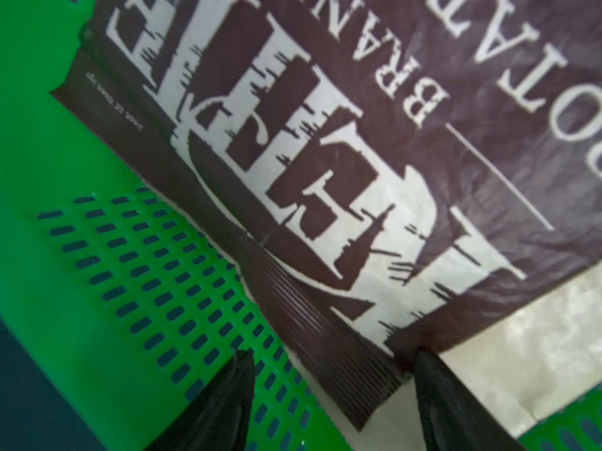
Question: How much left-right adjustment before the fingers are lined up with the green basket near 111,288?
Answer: Left: 77 millimetres.

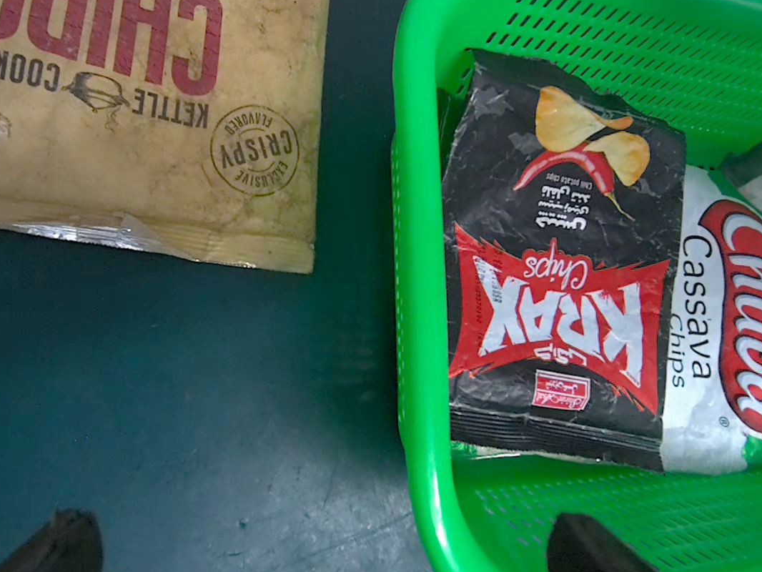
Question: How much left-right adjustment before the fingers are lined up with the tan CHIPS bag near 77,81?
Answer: Left: 113 millimetres.

